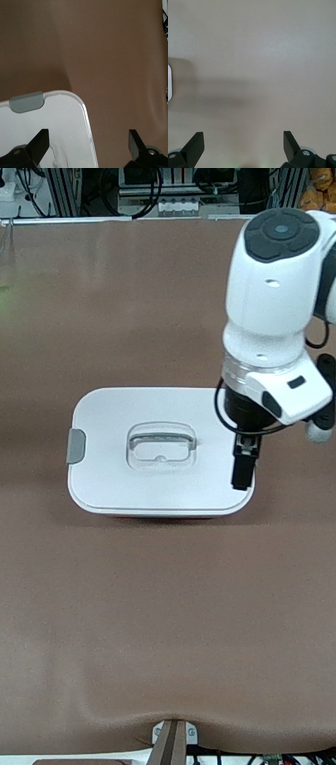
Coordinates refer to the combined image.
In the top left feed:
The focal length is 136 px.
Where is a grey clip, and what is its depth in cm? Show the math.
Pixel: (26, 101)
Endpoints: (10, 106), (43, 99)
Span in the image = √((43 − 10)² + (106 − 99)²) = 34 px
Real span ≈ 6.6 cm
Distance from the camera = focal length × real span / span in the image = 136 × 6.6 / 34 = 26.4 cm
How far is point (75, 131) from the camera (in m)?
0.315
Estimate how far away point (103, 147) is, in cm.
50.0
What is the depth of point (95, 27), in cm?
45.5
